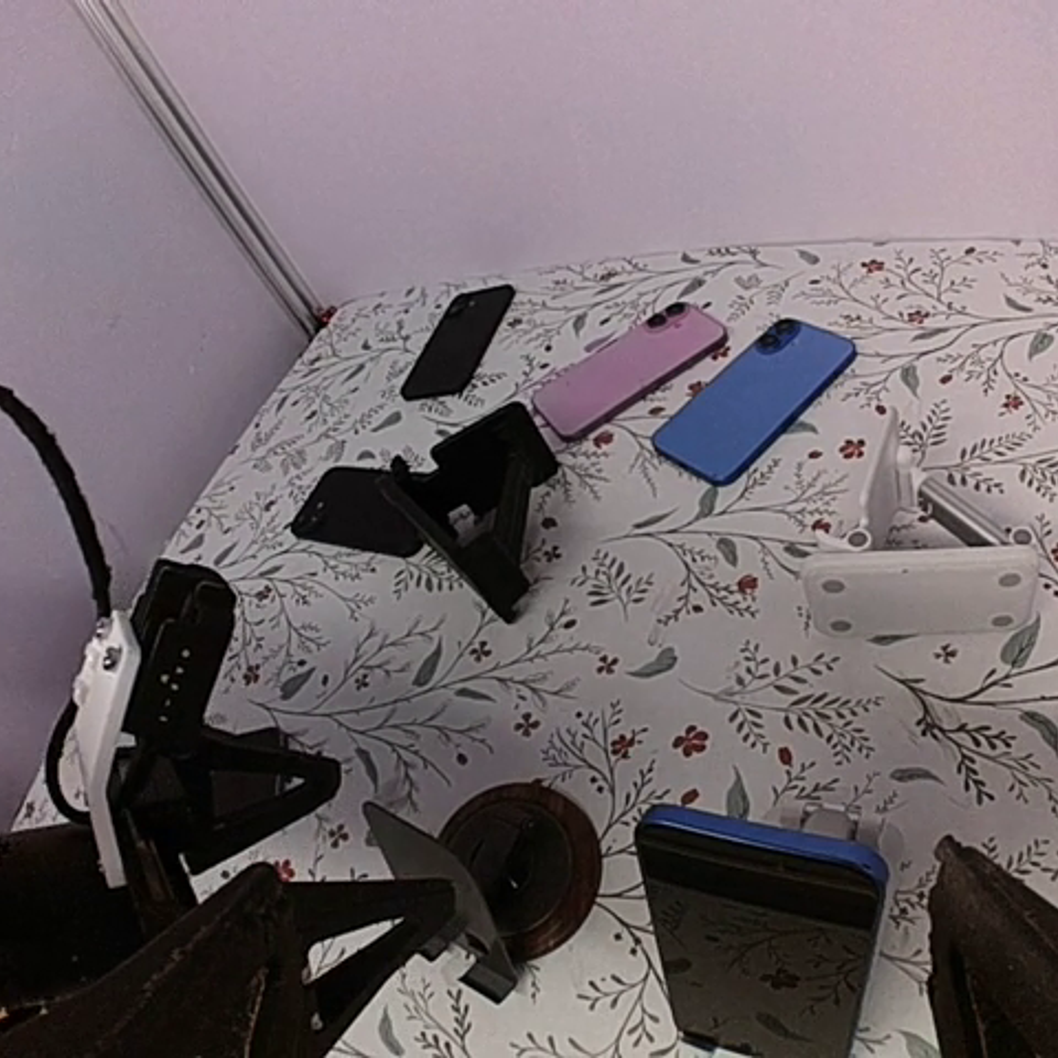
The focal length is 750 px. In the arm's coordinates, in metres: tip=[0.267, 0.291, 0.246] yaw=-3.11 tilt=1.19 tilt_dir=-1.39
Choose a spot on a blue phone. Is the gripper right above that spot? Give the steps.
Blue phone: at (768, 913)
Going straight down, the gripper lands at: (780, 987)
Error right in the image ≈ 0.004 m
Error up in the image ≈ 0.019 m
Image right, in the arm's axes = (cos(yaw), sin(yaw)) = (cos(-3.11), sin(-3.11)) = (-1.000, -0.032)
Image up, in the arm's axes = (-sin(yaw), cos(yaw)) = (0.032, -1.000)
Move = error right × image right + error up × image up = 0.004 × (-1.000, -0.032) + 0.019 × (0.032, -1.000) = (-0.003, -0.019) m
Target = tip + move = (0.267, 0.291) + (-0.003, -0.019) = (0.264, 0.272) m
Length of the move = √((-0.003)² + (-0.019)²) = 0.019 m
Lined up (within 0.02 m)? 0.019 < 0.02, so yes
